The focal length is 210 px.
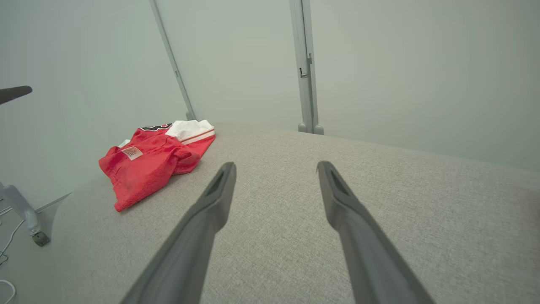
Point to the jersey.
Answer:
(147, 165)

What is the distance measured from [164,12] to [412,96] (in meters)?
1.21

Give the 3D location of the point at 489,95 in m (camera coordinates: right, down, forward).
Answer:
(0.480, -0.124, 0.436)

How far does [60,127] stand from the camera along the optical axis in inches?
38.43

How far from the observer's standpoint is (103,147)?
1.10 metres

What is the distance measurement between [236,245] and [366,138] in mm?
597

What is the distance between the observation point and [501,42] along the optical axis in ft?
1.27

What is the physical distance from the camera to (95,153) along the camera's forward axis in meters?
1.09

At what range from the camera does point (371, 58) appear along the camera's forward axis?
22.19 inches

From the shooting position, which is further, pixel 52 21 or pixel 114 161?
pixel 52 21

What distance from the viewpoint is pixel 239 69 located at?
0.90 metres

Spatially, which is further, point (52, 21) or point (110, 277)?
point (52, 21)

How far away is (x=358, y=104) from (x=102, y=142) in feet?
4.16

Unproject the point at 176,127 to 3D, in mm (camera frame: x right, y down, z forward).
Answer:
(-217, -57, 482)

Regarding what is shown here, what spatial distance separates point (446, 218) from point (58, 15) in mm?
1469

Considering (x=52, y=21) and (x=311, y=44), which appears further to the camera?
(x=52, y=21)

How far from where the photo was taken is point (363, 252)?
0.06m

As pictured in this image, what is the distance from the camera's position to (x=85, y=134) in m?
1.04
